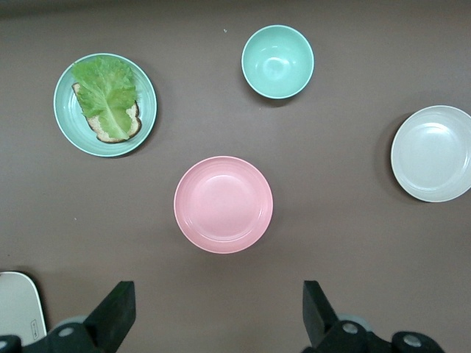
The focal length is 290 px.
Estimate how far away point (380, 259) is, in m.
0.60
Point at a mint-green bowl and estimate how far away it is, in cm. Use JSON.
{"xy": [277, 54], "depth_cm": 56.1}
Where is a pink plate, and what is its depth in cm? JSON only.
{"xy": [223, 202], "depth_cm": 58.3}
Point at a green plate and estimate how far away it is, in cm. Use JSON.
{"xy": [72, 123], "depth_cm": 56.1}
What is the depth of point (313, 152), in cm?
58.7
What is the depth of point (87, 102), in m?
0.55
